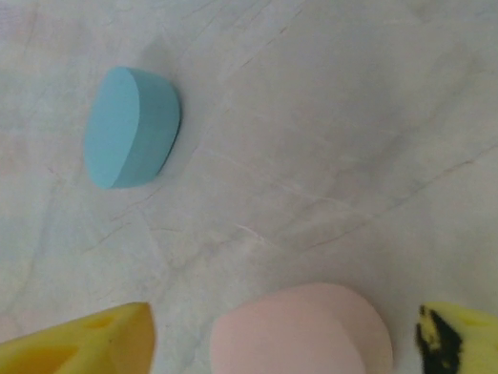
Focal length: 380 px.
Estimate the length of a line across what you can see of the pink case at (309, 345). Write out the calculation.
Real size ≈ 6.0 cm
Endpoints: (210, 345), (391, 345)
Size in the image = 391 - 210 = 181 px
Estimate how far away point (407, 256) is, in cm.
11.0
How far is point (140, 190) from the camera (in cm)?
19.8
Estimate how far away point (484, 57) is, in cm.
9.6
